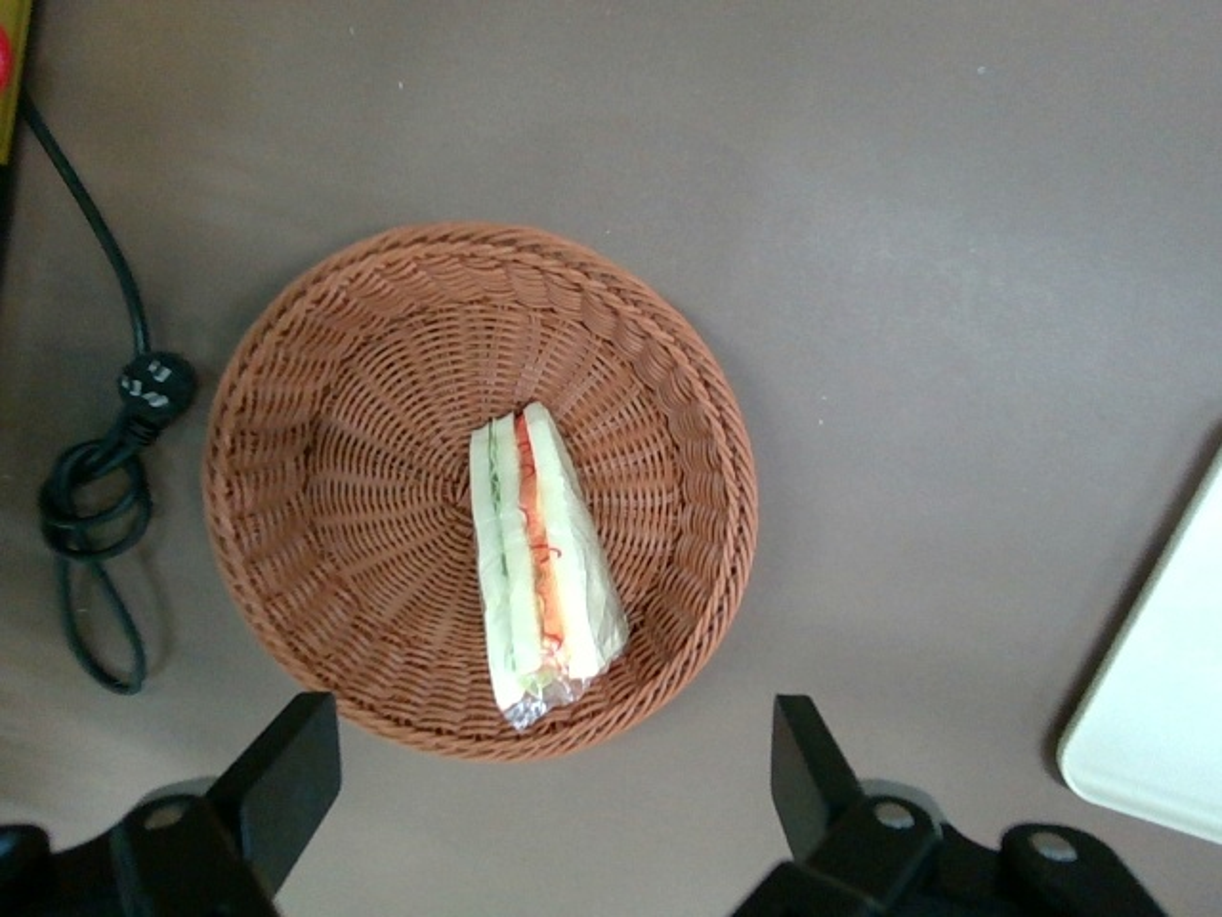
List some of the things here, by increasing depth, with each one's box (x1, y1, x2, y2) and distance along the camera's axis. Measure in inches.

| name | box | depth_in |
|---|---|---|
| wrapped sandwich | [470, 403, 626, 730] | 13.2 |
| black coiled cable | [21, 94, 195, 695] | 16.1 |
| brown wicker basket | [204, 224, 758, 760] | 16.8 |
| white tray | [1060, 453, 1222, 842] | 18.1 |

